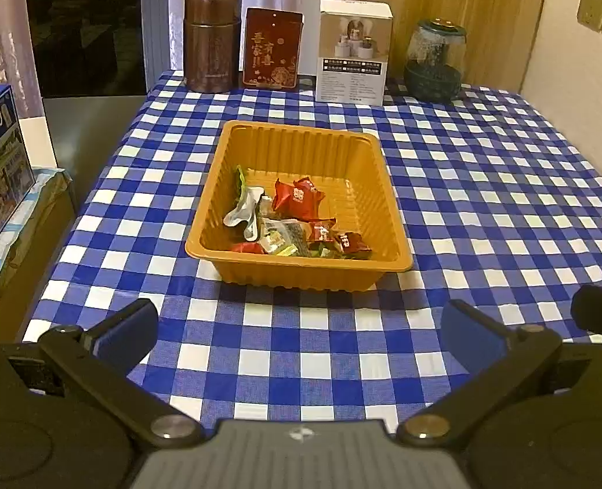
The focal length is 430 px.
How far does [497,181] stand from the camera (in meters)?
0.650

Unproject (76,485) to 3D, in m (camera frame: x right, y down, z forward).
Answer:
(-0.030, 0.033, 0.046)

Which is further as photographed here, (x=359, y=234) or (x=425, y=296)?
(x=359, y=234)

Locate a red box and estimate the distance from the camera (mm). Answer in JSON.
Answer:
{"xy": [273, 48], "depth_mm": 771}

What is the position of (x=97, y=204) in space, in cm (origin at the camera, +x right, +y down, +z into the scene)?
(-26.8, -4.8, 52.6)

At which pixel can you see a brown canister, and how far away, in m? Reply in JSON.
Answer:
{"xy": [211, 40], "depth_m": 0.739}

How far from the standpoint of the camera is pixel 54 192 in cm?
103.6

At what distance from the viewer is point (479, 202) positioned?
60.0 cm

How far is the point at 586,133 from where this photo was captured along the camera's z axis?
72.9cm

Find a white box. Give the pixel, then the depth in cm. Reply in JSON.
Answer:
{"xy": [354, 52], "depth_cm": 74.4}

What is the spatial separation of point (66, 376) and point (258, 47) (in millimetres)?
803

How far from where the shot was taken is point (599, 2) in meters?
0.608

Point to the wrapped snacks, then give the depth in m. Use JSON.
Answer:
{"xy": [298, 222], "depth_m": 0.522}

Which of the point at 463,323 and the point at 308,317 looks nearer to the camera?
the point at 463,323

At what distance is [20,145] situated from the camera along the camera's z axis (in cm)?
88.8

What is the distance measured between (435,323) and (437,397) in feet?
0.292

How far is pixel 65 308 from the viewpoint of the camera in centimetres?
40.0

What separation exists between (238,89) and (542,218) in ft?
2.034

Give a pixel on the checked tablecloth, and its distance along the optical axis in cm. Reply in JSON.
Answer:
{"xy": [515, 202], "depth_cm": 61.0}

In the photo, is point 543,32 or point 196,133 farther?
point 543,32

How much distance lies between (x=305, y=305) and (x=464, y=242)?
23.3 centimetres

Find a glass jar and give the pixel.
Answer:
(434, 61)

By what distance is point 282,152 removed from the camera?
60.6 cm
